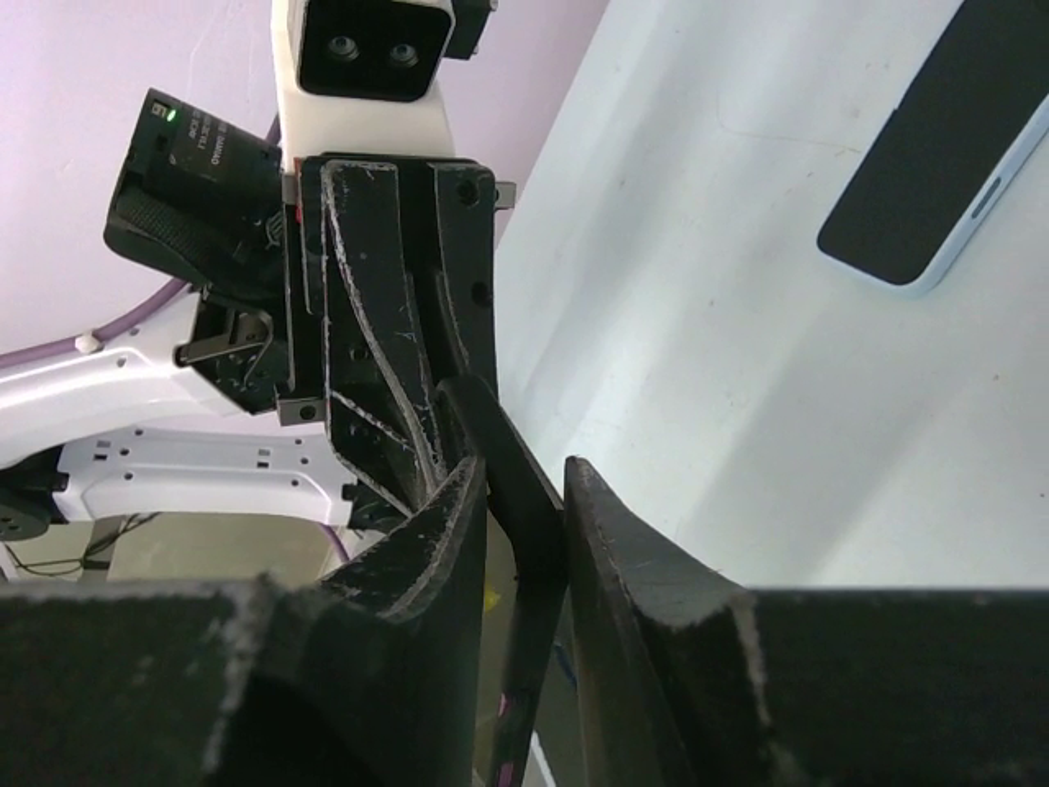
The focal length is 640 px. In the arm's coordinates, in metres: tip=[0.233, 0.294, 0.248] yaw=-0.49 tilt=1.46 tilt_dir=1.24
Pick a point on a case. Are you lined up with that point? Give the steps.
Case: pixel (510, 459)
Where the gripper would land if lowered vertically: (526, 470)
Gap right in the picture ≈ -0.001 m
Gap up in the picture ≈ 0.002 m
Picture right, in the arm's axes = (cos(yaw), sin(yaw)) = (cos(-0.49), sin(-0.49)) = (0.882, -0.471)
Picture up, in the arm's axes = (-sin(yaw), cos(yaw)) = (0.471, 0.882)
Move = gap right × picture right + gap up × picture up = -0.001 × (0.882, -0.471) + 0.002 × (0.471, 0.882) = (0.000, 0.002) m
Target = tip + move = (0.233, 0.294) + (0.000, 0.002) = (0.233, 0.296) m
Distance to move = √(0.000² + 0.002²) = 0.002 m
Lined up (within 0.02 m)? 0.002 < 0.02, so yes
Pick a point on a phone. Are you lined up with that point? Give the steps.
Phone: pixel (943, 158)
Where the gripper would land if lowered vertically: (526, 470)
Gap right in the picture ≈ 0.049 m
Gap up in the picture ≈ 0.188 m
Picture right, in the arm's axes = (cos(yaw), sin(yaw)) = (cos(-0.49), sin(-0.49)) = (0.882, -0.471)
Picture up, in the arm's axes = (-sin(yaw), cos(yaw)) = (0.471, 0.882)
Move = gap right × picture right + gap up × picture up = 0.049 × (0.882, -0.471) + 0.188 × (0.471, 0.882) = (0.132, 0.143) m
Target = tip + move = (0.233, 0.294) + (0.132, 0.143) = (0.365, 0.437) m
Distance to move = √(0.132² + 0.143²) = 0.195 m
Lined up (within 0.02 m)? 0.195 ≥ 0.02, so no
